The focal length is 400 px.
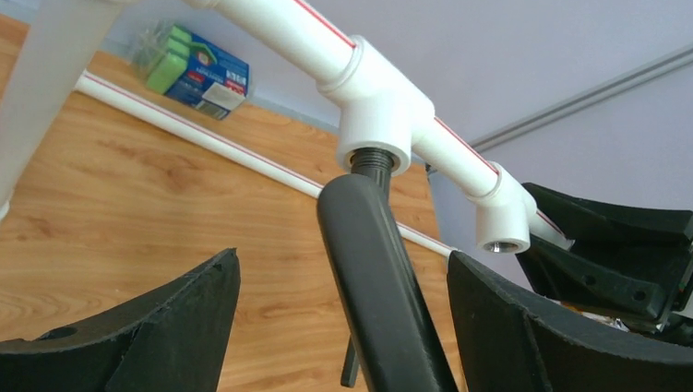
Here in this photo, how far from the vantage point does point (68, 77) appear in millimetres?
204

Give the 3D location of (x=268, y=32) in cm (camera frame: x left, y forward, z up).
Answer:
(3.3, 16.8, 6.8)

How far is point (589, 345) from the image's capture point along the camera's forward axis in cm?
6.6

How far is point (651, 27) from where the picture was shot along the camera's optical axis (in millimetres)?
698

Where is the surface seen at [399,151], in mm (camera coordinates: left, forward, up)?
(-25, 192, 21)

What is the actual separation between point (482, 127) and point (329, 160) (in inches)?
16.24

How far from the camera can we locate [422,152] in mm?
241

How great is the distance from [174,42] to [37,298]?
1.106 ft

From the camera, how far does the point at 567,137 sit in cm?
90.9

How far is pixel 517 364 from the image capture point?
3.46 inches

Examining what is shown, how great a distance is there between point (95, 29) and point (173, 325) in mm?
153

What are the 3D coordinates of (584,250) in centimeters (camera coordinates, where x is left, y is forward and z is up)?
(-20.9, 34.4, -4.8)

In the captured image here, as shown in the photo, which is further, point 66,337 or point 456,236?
point 456,236

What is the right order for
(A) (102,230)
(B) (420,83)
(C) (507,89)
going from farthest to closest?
(C) (507,89) > (B) (420,83) > (A) (102,230)

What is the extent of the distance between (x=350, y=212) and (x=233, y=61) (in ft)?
1.67

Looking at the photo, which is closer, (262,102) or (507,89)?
(262,102)

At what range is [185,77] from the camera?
0.53m

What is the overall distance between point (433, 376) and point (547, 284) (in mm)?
260

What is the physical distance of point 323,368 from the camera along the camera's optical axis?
608 mm

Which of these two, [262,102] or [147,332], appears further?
[262,102]

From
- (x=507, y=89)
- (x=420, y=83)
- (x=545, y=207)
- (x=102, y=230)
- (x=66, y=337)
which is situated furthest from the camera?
(x=507, y=89)

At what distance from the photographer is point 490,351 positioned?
10.3cm

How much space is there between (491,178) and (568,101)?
0.76m
